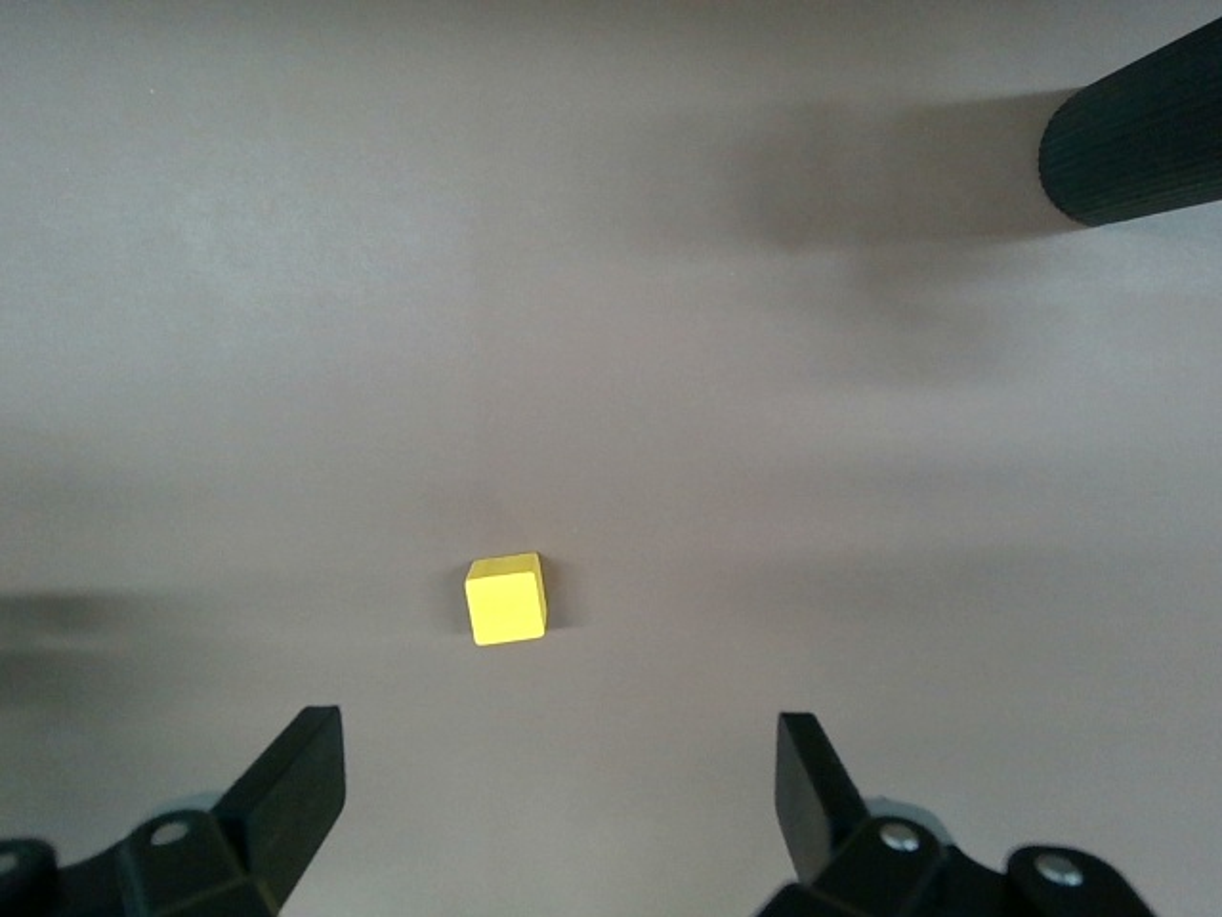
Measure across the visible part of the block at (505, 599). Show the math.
Physical span ≈ 5.7 cm
Opposite edges: (465, 604), (547, 594)
Span in the image = sqrt((547 - 465)^2 + (604 - 594)^2) = 83 px
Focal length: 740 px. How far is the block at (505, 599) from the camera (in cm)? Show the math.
Depth = focal length * physical span / span in the image = 740 * 5.7 / 83 = 50.8 cm
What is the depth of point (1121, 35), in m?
0.503
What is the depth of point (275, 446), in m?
0.544
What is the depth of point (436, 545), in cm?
56.0
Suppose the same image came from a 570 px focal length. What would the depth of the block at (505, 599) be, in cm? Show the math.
Depth = focal length * physical span / span in the image = 570 * 5.7 / 83 = 39.1 cm
